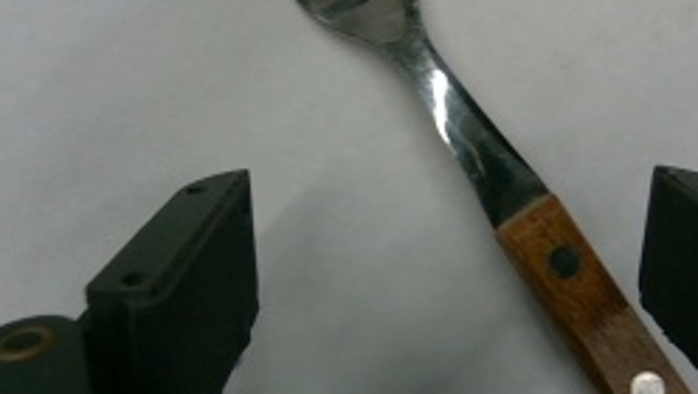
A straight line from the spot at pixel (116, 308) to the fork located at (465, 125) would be seventy-five millimetres long.
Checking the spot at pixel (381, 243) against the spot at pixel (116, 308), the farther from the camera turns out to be the spot at pixel (381, 243).
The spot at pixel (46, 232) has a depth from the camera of one hundred twenty-two millimetres.
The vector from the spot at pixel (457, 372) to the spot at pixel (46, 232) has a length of eighty-three millimetres.
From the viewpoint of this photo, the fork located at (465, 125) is one hundred eighteen millimetres away.
